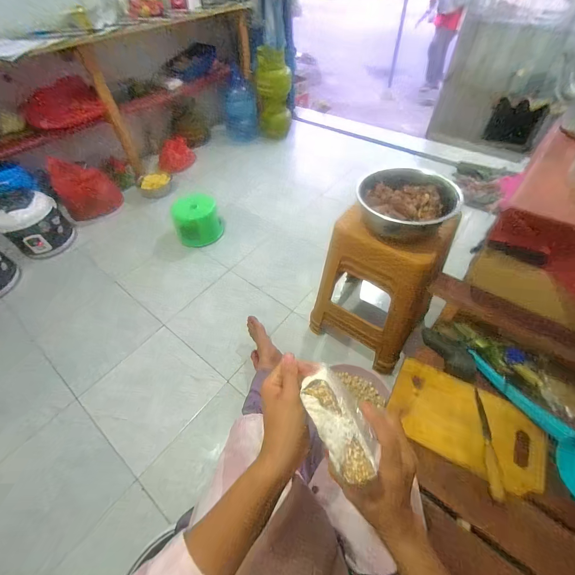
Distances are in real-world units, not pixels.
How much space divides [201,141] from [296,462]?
2.55 metres

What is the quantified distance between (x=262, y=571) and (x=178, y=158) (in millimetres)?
2177

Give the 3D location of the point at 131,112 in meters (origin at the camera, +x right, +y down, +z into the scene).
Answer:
(-0.994, -1.117, 1.849)

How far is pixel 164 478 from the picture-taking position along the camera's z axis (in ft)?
3.02

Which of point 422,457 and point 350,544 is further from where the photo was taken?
point 422,457

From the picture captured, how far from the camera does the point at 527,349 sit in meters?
0.66

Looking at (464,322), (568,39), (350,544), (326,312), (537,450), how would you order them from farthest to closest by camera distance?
(568,39) > (326,312) > (464,322) > (537,450) > (350,544)

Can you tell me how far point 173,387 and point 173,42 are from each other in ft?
6.90

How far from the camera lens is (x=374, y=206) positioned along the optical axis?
760mm

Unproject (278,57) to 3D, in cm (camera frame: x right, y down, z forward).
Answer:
(-7.0, -176.2, 222.0)

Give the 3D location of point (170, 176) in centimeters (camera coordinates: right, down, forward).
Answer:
(-79.0, -74.8, 195.3)

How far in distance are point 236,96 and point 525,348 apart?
8.188 feet

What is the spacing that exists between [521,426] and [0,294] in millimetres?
1940

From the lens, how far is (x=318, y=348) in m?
1.15

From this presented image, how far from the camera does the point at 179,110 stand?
210.2cm

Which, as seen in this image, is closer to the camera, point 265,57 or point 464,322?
point 464,322

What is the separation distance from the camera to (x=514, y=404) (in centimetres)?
62.3

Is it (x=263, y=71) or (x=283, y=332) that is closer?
(x=283, y=332)

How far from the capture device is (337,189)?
2.25 m

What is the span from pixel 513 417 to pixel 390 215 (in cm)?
51.8

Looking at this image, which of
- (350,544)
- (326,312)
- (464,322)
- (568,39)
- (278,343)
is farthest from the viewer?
(568,39)

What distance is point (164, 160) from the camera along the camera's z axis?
1.90 m

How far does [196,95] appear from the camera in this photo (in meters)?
2.14
